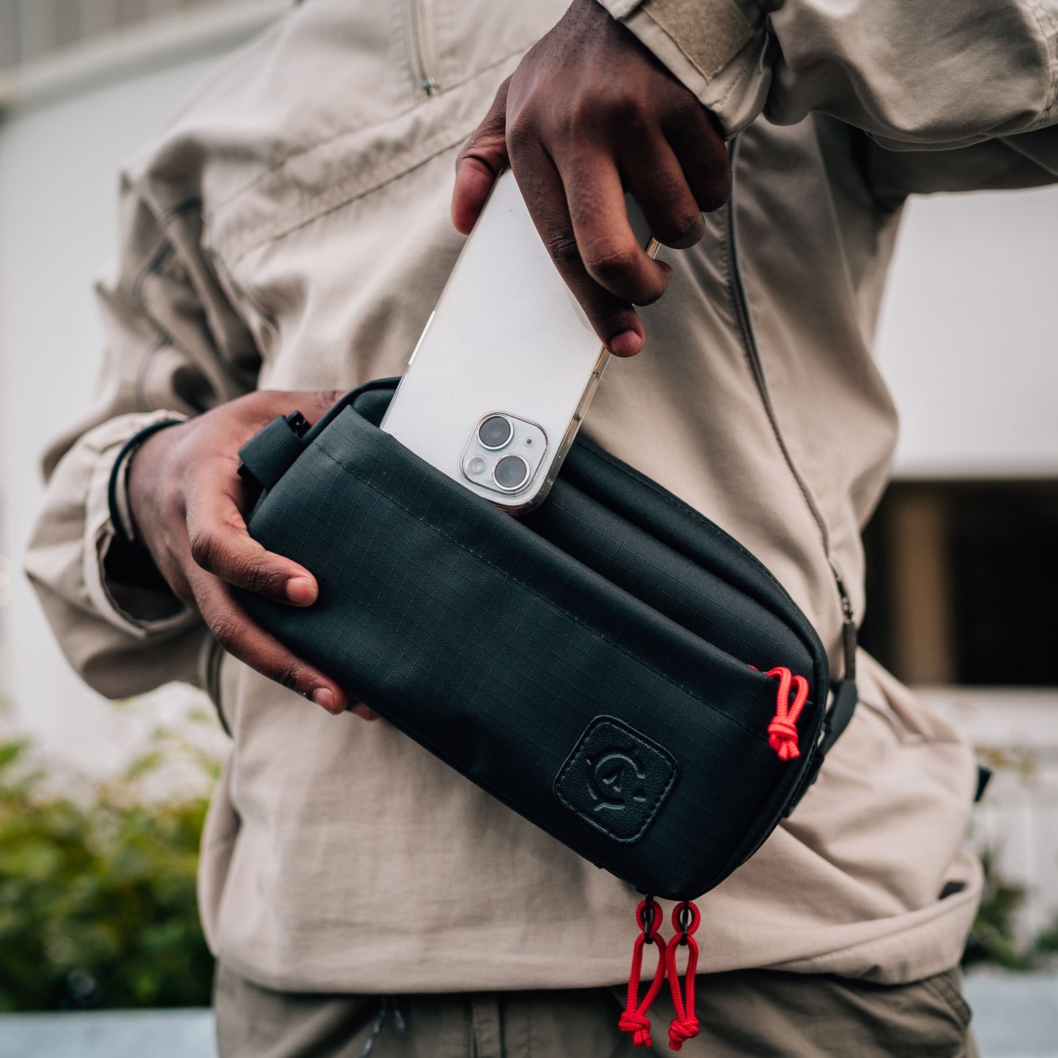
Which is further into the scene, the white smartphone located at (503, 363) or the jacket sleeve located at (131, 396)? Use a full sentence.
Comparing how far the white smartphone located at (503, 363) and the jacket sleeve located at (131, 396) are from the camera, the farther is the jacket sleeve.

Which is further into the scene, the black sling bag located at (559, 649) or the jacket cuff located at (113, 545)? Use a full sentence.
Comparing how far the black sling bag located at (559, 649) and the jacket cuff located at (113, 545) are from the camera, the farther is the jacket cuff.

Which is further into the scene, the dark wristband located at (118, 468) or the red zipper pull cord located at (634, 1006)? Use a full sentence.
Comparing how far the dark wristband located at (118, 468) and the red zipper pull cord located at (634, 1006) are from the camera, the farther is the dark wristband.

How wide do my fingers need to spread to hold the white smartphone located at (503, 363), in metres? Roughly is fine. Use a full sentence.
The white smartphone located at (503, 363) measures 0.07 metres across.

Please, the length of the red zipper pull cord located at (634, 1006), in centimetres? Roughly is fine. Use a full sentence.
Physically, the red zipper pull cord located at (634, 1006) is about 6 centimetres in length.

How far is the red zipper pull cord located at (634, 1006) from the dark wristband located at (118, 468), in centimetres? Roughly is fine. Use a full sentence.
A string stretched from the red zipper pull cord located at (634, 1006) to the dark wristband located at (118, 468) would measure 35 centimetres.

